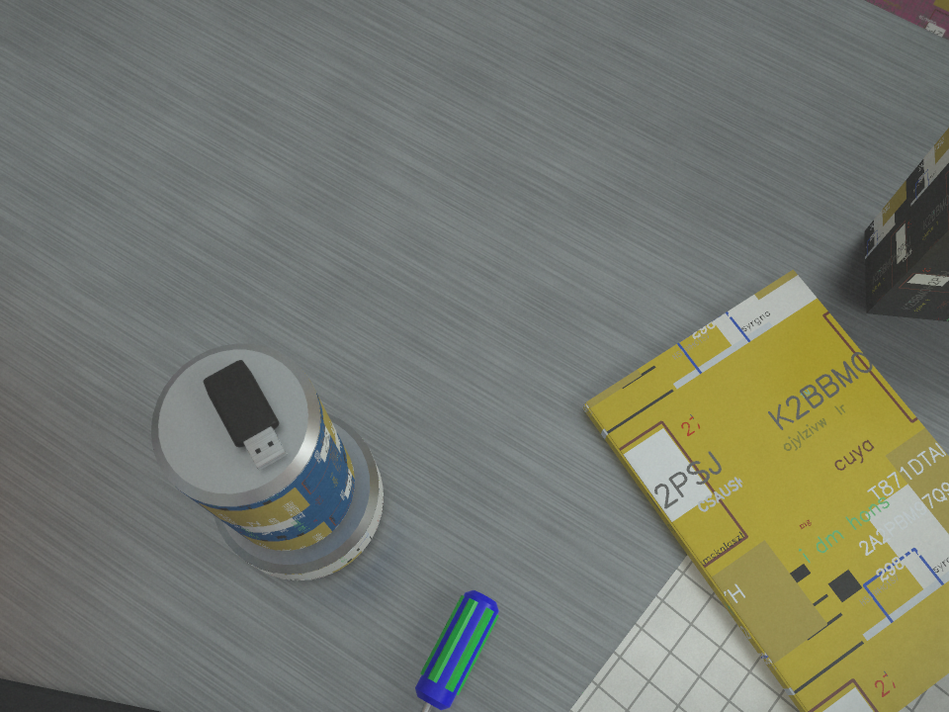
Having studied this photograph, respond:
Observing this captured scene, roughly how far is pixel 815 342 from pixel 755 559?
0.127 m

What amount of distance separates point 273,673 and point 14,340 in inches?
9.49

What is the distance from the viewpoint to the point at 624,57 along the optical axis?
62.3 cm

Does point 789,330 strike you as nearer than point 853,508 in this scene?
No

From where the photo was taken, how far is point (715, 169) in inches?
23.46

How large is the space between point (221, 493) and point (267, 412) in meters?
0.035

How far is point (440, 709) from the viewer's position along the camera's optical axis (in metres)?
0.481

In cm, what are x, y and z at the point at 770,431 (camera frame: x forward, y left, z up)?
(53.0, -15.9, -4.1)

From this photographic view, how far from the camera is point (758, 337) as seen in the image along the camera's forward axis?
21.59 inches

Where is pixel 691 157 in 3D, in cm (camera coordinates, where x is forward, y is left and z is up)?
(59.9, -13.2, 12.0)

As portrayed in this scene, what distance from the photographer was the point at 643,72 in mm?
619

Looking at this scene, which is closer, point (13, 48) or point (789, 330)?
point (789, 330)

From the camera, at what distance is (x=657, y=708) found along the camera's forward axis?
1.617 ft

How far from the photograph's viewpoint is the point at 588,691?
1.626ft

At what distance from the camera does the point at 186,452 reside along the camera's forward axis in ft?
1.237

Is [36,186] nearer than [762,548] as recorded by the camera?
No

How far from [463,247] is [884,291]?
0.236 meters
